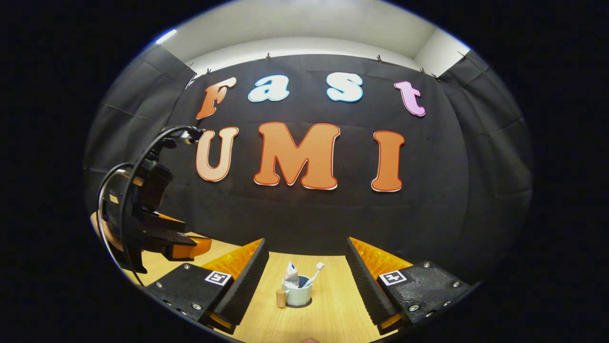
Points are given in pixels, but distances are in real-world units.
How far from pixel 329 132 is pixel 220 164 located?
55.3 centimetres

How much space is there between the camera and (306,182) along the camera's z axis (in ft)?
2.046

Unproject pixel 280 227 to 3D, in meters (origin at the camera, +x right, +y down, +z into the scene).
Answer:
(-0.116, 0.270, 0.649)

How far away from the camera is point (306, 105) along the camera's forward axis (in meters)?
0.633

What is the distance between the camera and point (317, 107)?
625 mm

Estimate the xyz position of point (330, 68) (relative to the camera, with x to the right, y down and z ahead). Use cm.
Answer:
(13.7, -66.3, 63.0)

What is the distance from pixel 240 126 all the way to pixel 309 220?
1.975 feet

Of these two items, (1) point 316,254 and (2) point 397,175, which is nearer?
(2) point 397,175

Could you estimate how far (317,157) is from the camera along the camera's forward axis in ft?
2.007

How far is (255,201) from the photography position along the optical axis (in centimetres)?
65.9

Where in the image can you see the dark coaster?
(309, 302)

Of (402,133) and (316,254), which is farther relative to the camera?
(316,254)

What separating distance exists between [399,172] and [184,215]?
3.692 feet

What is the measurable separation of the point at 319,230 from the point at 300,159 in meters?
0.361

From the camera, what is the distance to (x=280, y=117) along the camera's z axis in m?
0.642

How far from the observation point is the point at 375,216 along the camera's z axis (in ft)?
1.940

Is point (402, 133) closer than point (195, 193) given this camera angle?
Yes

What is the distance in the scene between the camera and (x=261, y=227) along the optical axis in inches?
25.94
